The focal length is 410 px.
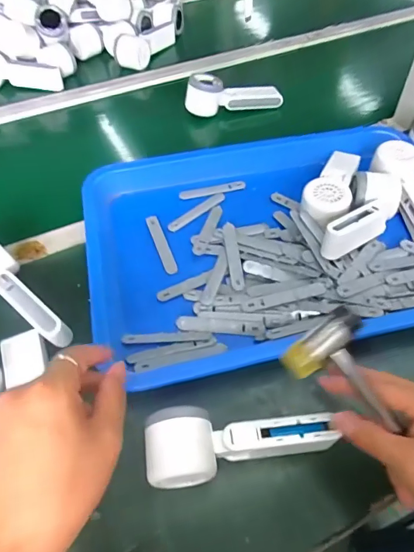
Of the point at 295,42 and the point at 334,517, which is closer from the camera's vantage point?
the point at 334,517

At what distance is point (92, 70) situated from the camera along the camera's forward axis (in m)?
0.899

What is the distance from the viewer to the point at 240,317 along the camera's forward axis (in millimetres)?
443

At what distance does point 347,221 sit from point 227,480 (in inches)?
11.82

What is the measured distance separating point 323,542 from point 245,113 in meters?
0.662

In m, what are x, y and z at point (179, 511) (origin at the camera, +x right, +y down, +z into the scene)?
(-0.024, 0.199, 0.343)

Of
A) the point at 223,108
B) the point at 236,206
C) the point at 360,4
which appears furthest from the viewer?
the point at 360,4

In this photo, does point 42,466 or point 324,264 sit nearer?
point 42,466

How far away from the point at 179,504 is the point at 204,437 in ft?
0.209

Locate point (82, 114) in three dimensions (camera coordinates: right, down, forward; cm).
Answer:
(-30.7, -40.0, 100.3)

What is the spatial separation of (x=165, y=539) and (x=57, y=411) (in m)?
0.179

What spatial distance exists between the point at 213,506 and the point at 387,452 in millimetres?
154

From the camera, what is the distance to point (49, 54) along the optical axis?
80.4cm

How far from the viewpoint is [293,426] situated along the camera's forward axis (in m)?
0.346

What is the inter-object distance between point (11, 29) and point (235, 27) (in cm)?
65.4

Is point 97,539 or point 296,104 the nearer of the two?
point 97,539

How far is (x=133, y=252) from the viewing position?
510 mm

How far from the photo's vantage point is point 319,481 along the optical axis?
0.354m

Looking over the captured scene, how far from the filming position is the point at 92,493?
232mm

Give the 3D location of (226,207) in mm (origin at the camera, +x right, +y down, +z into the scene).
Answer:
(27, -94, 558)

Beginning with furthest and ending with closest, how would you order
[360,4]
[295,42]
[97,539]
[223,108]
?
[360,4]
[295,42]
[223,108]
[97,539]

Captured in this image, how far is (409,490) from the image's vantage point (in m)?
0.280

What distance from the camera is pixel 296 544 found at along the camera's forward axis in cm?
32.8
